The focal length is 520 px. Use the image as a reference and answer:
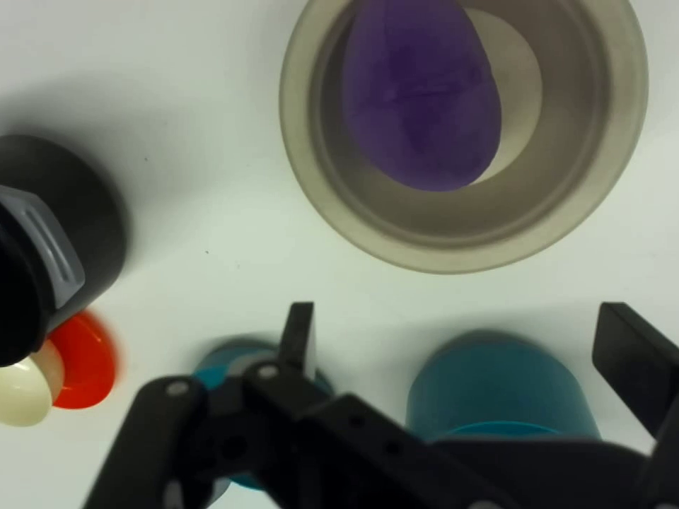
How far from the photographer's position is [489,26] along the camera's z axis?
0.796 feet

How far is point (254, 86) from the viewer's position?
276 mm

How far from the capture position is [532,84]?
25.0cm

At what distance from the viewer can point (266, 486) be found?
113 millimetres

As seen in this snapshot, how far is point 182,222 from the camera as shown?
1.053ft

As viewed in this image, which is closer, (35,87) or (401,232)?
(401,232)

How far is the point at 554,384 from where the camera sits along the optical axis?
0.282 m

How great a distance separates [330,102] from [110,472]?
8.04 inches

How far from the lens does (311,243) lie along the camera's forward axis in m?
0.311

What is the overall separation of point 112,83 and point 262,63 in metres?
0.087

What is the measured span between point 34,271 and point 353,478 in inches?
8.59

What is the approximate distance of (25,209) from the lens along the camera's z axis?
0.789 ft

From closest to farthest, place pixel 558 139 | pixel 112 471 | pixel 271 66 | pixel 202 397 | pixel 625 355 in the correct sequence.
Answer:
pixel 112 471
pixel 202 397
pixel 625 355
pixel 558 139
pixel 271 66

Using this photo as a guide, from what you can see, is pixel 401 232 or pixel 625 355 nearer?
pixel 625 355

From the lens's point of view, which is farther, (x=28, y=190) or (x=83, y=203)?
(x=83, y=203)

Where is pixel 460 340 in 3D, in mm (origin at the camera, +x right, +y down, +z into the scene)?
(76, 54, 323)

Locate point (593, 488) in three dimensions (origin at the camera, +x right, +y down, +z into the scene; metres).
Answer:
(0.042, 0.038, 0.084)

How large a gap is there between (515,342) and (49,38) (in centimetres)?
31.6

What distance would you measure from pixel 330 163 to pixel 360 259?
0.069 metres

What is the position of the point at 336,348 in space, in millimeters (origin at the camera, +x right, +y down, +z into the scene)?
(-2, 62, 342)

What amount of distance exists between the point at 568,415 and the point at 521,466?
0.651 feet

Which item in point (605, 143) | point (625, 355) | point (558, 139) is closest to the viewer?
point (625, 355)

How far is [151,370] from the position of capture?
0.380m
